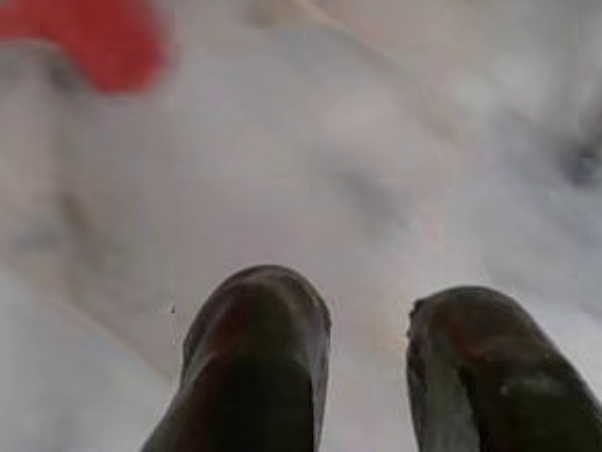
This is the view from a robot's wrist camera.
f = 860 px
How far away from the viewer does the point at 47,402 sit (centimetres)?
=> Approximately 64.2 cm.
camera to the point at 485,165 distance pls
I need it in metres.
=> Approximately 0.666 m.
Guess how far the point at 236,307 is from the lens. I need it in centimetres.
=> Approximately 8.6 cm.
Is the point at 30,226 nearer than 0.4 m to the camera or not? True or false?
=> False.
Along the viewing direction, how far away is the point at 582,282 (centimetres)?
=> Approximately 64.2 cm.
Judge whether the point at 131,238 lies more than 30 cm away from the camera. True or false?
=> True.
